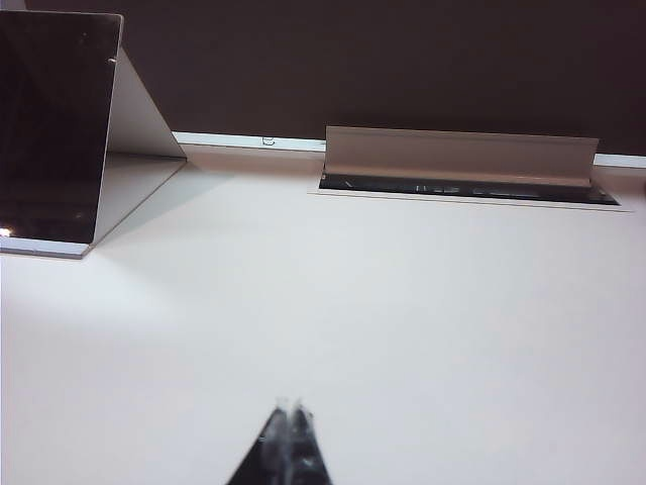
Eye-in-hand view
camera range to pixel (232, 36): 0.62m.
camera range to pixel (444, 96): 0.63m.
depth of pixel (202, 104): 0.67m.
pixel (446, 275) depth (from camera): 0.41m.
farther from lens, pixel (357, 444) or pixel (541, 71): Pixel (541, 71).
